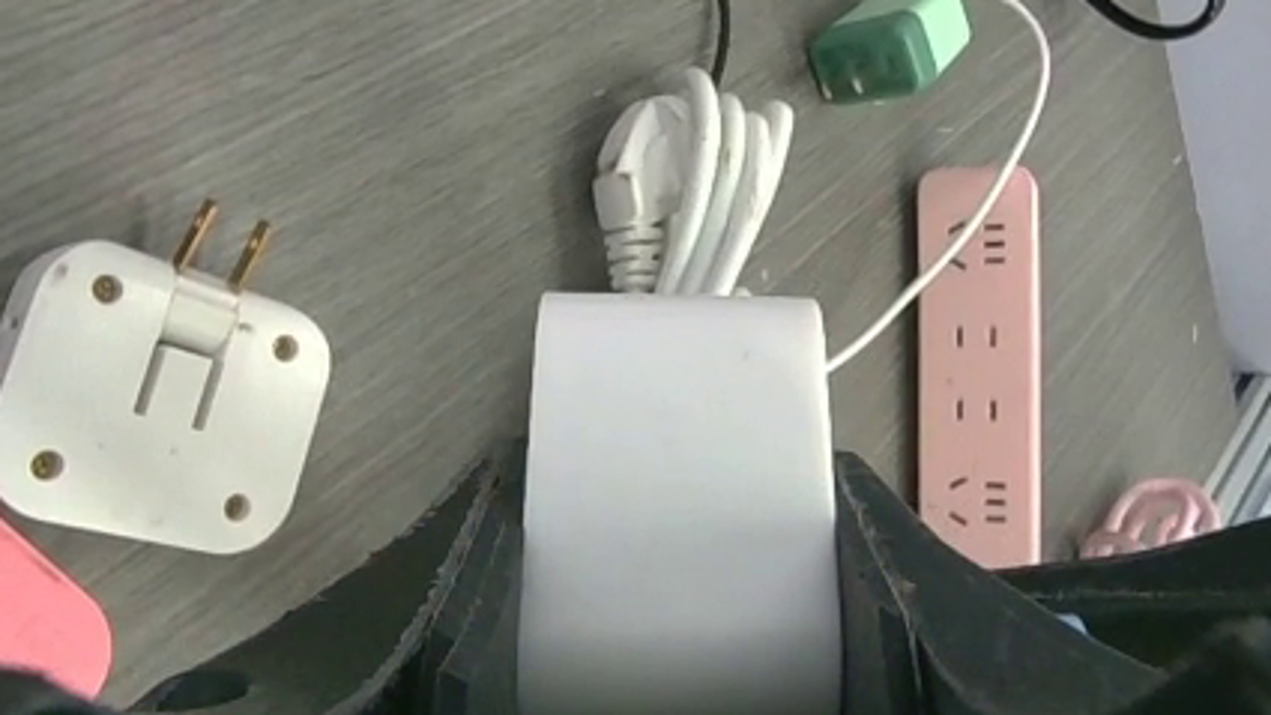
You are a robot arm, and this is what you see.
Query: Suppose the robot spins its wrist half a turn around the camera's viewing axis. Would the pink power strip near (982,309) then appear right or left of the white adapter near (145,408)? Format: JSON
Result: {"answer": "left"}
Query: If the white adapter were put where the pink power strip is and the pink power strip where the white adapter is, would the pink power strip be moving toward the camera? Format: JSON
Result: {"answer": "yes"}
Query: Looking from the camera, where would a wedge on the pink power strip stop it from drifting sideways into the white adapter, left or right? Format: JSON
Result: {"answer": "left"}
